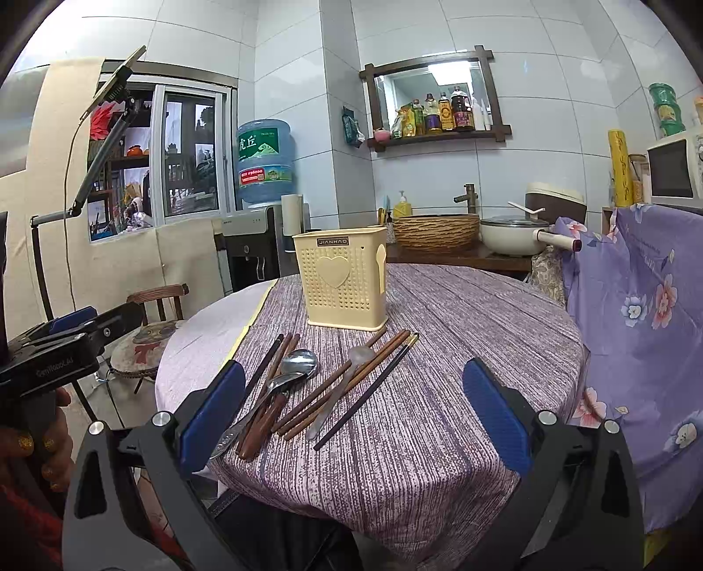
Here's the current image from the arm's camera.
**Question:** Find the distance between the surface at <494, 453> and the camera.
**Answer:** ~16.0cm.

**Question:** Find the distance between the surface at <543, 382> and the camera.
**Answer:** ~22.7cm.

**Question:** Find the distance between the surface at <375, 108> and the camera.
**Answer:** ~129.5cm.

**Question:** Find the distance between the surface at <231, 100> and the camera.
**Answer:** ~109.5cm.

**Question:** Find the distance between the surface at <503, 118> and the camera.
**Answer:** ~101.1cm.

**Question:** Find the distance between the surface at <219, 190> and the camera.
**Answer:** ~117.4cm.

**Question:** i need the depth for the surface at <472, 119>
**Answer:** ~101.8cm.

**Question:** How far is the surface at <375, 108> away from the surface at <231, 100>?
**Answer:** ~80.6cm.

